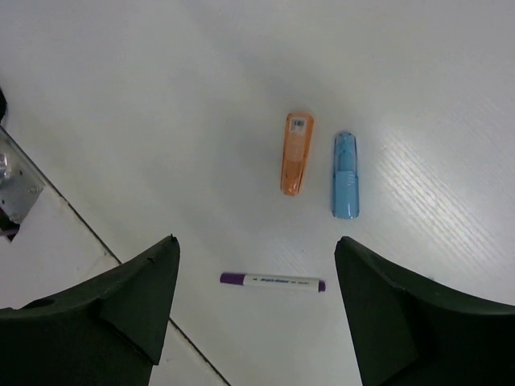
Rejecting the object shown higher in the frame, which of the orange highlighter seen at (299, 122) or the purple-capped pen seen at (238, 279) would be chosen?
the purple-capped pen

Does nudging the blue highlighter seen at (346, 189) toward the left edge of the picture mean closing in on the purple-capped pen seen at (238, 279) sideways?
yes

Reading across the image the way English is read, which one comes earlier, the purple-capped pen seen at (238, 279) or the blue highlighter seen at (346, 189)?
the purple-capped pen

